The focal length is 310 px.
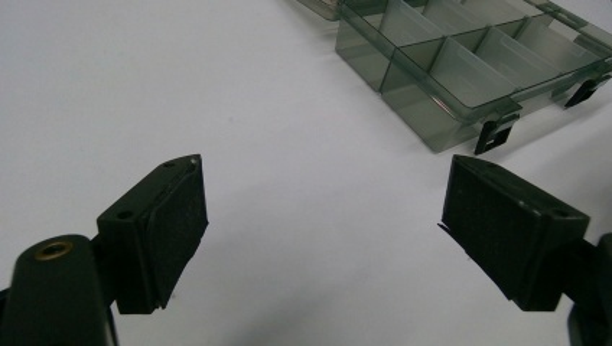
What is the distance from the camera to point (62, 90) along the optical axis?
20.1cm

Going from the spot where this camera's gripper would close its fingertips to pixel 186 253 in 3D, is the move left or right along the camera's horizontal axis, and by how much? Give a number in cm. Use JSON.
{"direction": "left", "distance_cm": 4.3}

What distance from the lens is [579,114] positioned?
0.842ft

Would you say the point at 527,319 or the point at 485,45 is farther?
the point at 485,45

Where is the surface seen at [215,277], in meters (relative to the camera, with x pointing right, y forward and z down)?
(-0.042, 0.144, 0.048)

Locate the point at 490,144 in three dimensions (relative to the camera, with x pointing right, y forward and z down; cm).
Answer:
(12.3, 20.8, -1.9)

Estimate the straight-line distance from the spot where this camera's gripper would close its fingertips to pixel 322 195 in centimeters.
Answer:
6.7

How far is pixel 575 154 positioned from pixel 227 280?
25.4 centimetres

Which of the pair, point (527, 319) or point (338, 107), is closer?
point (527, 319)

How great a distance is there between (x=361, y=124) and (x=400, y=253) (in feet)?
0.30

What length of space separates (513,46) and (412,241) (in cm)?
17.3

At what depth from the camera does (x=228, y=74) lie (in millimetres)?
231

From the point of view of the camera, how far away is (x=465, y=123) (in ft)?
0.59

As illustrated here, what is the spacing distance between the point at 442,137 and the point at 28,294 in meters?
0.20

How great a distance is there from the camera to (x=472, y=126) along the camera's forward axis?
0.20 meters

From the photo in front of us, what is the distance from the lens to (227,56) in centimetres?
24.3

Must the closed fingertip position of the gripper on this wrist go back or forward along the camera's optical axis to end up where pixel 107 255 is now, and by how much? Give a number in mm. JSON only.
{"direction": "back", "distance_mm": 43}

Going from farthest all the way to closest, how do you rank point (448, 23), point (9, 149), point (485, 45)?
point (448, 23) > point (485, 45) > point (9, 149)

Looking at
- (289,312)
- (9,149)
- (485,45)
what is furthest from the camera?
(485,45)

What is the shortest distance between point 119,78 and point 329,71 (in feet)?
0.50

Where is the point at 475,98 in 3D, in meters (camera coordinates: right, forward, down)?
(0.118, 0.216, -0.052)

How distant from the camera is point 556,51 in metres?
0.25

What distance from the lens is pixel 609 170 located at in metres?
0.22

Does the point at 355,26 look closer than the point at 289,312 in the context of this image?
No

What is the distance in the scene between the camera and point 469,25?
0.25 metres

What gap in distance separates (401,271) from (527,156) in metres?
0.14

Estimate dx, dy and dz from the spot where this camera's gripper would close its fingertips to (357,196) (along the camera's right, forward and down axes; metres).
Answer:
(0.020, 0.069, 0.012)
